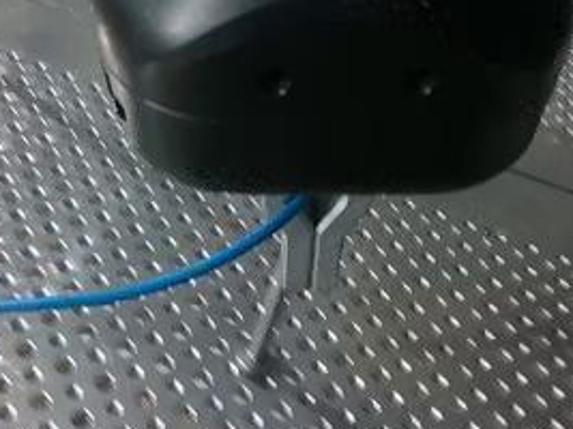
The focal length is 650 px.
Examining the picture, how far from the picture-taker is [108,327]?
0.313 metres

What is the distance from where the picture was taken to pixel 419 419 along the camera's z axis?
1.032 feet

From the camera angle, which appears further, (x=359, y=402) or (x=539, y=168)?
(x=539, y=168)

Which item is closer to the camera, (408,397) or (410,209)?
(408,397)

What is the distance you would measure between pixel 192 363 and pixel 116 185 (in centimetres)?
12.4

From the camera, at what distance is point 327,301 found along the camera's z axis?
35.1 centimetres

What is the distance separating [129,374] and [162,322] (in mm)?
31

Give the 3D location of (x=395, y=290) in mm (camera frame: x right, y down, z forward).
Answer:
(61, 43, 366)

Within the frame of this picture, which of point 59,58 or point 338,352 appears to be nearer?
point 338,352

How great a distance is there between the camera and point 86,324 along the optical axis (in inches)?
12.25

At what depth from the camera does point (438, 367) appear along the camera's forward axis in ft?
1.105

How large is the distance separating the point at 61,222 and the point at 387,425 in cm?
20.0

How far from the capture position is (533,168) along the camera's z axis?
46.9 cm

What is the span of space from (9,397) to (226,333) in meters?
0.103

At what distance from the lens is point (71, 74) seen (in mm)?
438

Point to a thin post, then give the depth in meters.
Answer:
(267, 316), 0.286 meters

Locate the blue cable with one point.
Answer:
(67, 301)

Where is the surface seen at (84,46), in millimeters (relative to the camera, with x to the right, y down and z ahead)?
(-143, -119, 461)

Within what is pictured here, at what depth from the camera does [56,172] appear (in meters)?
0.376
